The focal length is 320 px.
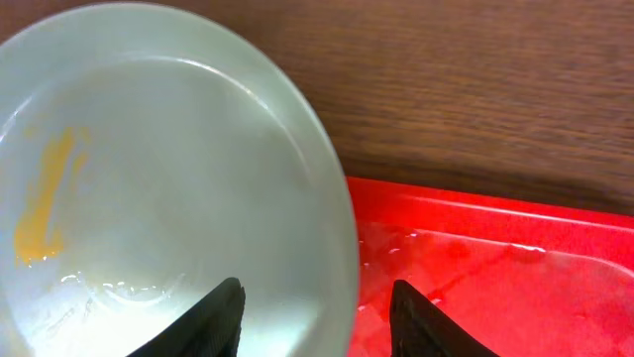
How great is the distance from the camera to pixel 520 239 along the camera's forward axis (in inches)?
4.82

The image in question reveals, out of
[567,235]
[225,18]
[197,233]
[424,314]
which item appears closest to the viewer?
[424,314]

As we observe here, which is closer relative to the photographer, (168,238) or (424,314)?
(424,314)

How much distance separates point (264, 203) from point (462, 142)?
3.46 inches

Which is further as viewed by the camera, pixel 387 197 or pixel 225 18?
pixel 225 18

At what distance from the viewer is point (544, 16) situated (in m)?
0.142

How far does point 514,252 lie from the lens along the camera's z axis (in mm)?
125

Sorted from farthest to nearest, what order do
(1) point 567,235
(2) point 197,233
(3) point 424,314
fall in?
(2) point 197,233 > (1) point 567,235 > (3) point 424,314

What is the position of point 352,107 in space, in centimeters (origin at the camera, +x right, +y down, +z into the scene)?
(1.7, -3.2, 14.8)

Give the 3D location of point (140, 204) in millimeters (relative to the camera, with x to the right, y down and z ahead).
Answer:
(-78, 12, 143)

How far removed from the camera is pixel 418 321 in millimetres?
69

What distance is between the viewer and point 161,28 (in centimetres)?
12.8

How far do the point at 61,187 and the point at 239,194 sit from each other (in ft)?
0.280

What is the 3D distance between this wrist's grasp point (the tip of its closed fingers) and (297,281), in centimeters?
3.4

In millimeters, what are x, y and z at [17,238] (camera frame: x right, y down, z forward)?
(-138, 28, 148)

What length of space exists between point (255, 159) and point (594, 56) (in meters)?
0.151

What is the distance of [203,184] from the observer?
139mm

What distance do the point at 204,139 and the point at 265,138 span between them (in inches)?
1.08

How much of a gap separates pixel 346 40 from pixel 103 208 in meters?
0.137

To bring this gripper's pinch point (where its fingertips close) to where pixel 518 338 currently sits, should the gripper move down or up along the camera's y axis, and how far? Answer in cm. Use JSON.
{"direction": "down", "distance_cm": 2.6}

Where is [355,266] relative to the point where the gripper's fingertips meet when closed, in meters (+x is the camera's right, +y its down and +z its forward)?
(0.016, -0.001, 0.026)

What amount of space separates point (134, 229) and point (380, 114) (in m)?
0.122

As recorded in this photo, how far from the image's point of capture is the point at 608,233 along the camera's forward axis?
108 mm

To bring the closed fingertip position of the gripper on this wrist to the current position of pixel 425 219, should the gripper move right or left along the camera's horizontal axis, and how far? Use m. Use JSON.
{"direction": "right", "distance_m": 0.044}

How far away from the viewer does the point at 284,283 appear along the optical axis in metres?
0.129

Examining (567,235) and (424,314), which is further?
(567,235)

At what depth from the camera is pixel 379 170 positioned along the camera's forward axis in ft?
0.463
